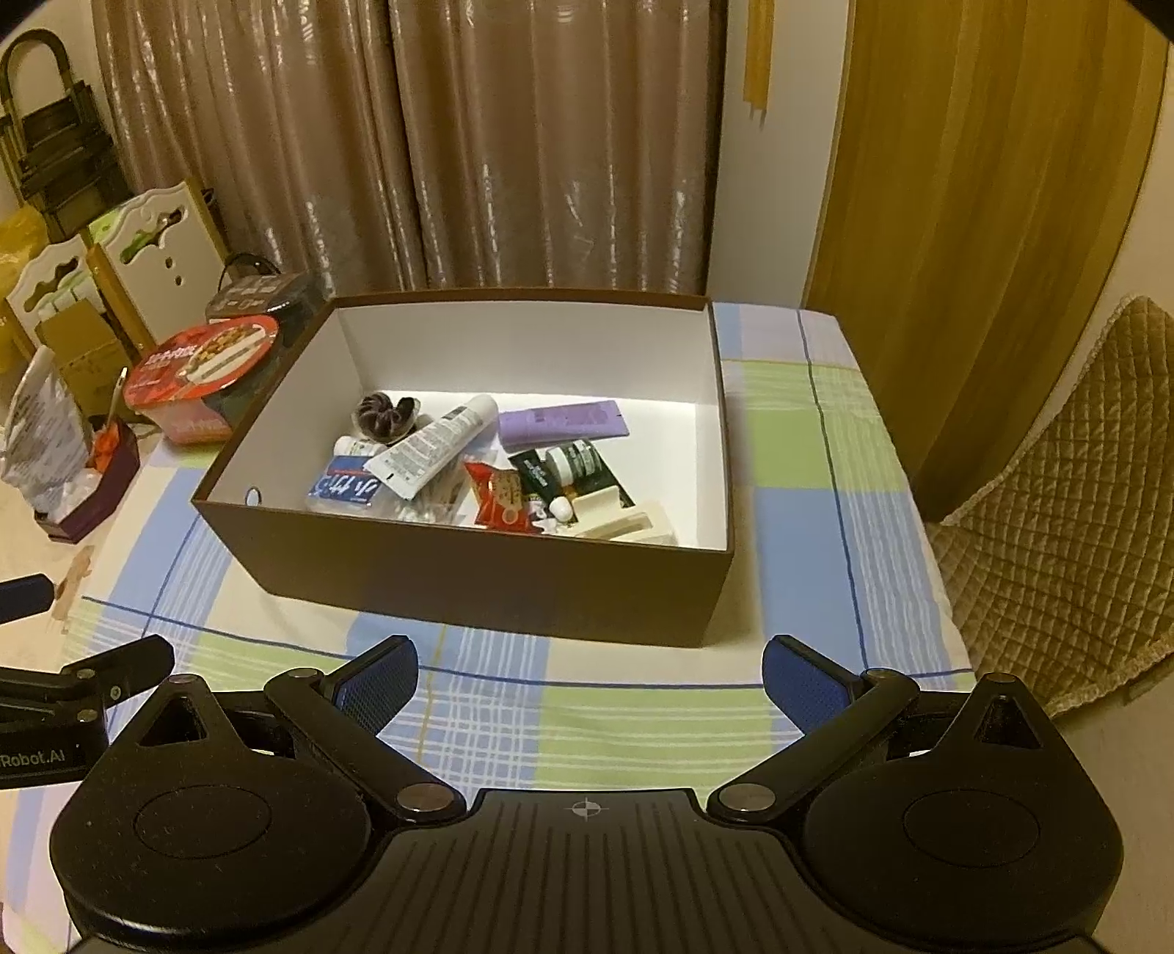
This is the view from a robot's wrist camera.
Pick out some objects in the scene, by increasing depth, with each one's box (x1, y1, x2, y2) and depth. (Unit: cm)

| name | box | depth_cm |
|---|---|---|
| white tube | [364, 395, 498, 500] | 39.4 |
| red snack packet | [464, 462, 541, 534] | 39.6 |
| black hair tie | [354, 393, 419, 445] | 44.8 |
| purple tube | [498, 401, 630, 449] | 45.1 |
| brown storage box | [193, 289, 733, 646] | 45.8 |
| white wooden chair | [90, 181, 227, 351] | 83.2 |
| brown curtain | [93, 0, 723, 293] | 116.0 |

